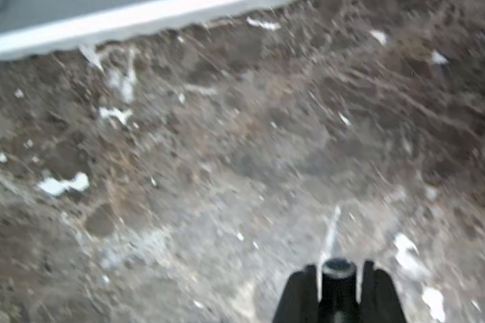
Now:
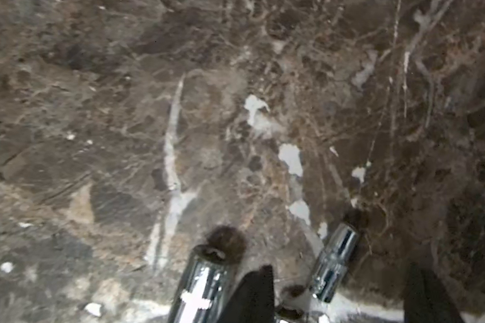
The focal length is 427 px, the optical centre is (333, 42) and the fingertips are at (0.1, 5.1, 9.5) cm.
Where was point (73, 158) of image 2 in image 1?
[241, 257]
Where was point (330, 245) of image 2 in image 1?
out of view
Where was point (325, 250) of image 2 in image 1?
out of view
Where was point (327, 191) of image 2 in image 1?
out of view
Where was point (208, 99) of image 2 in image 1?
[361, 230]
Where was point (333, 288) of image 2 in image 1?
out of view
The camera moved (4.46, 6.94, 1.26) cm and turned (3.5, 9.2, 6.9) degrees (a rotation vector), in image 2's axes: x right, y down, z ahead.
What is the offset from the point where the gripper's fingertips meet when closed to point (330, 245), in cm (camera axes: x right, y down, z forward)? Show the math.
Match in image 1: out of view, so can't triangulate
Estimated depth: about 16.0 cm
Right of the camera: about -0.1 cm
Down from the camera: about 7.1 cm
Offset = (right, down, depth) - fingertips = (-0.1, 7.1, 16.0) - (0.1, 5.1, 9.5) = (-0.2, 2.0, 6.5) cm
Between the fingers? no
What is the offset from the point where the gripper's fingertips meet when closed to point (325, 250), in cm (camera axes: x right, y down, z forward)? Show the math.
Match in image 1: out of view, so can't triangulate
Estimated depth: about 16.1 cm
Right of the camera: about -0.3 cm
Down from the camera: about 7.3 cm
Offset = (right, down, depth) - fingertips = (-0.3, 7.3, 16.1) - (0.1, 5.1, 9.5) = (-0.4, 2.2, 6.6) cm
Between the fingers? no
